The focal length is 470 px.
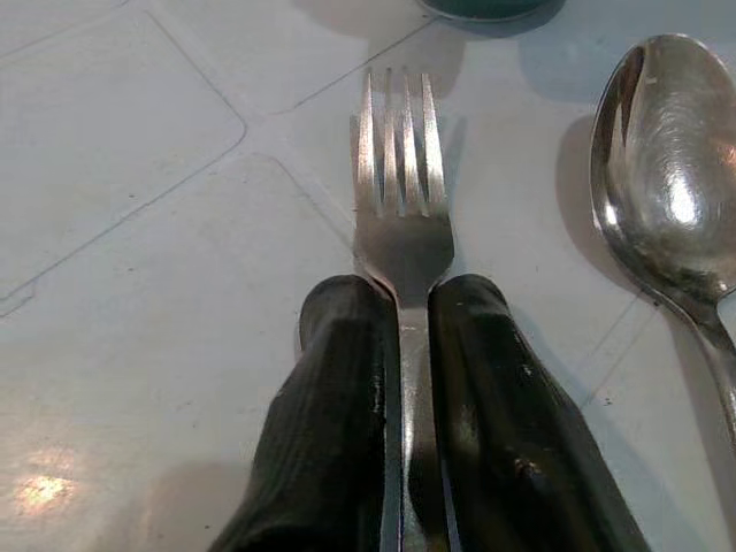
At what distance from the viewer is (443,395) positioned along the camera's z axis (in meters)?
0.071

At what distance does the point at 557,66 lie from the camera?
0.481ft

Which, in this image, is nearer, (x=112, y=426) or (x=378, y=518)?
(x=378, y=518)

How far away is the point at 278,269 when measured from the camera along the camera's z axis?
11.1 cm

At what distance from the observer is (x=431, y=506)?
0.077 metres

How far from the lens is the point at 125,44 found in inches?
5.96

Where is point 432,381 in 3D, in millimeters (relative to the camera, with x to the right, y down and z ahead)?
(11, 19, 77)

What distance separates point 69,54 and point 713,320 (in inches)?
7.74

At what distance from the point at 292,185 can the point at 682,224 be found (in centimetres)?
9.7

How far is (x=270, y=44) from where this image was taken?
0.150 meters

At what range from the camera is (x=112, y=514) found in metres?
0.087

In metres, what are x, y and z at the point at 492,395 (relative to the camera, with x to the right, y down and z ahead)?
(0.017, 0.017, 0.063)

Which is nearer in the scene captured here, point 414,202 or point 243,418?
point 243,418

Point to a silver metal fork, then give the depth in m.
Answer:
(399,197), 0.119 m

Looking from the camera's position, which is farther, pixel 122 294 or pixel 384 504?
pixel 122 294

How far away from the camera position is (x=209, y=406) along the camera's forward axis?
3.79 inches

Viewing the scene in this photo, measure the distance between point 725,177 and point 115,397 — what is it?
144 millimetres

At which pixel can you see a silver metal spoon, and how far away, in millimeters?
(666, 197), 114 millimeters
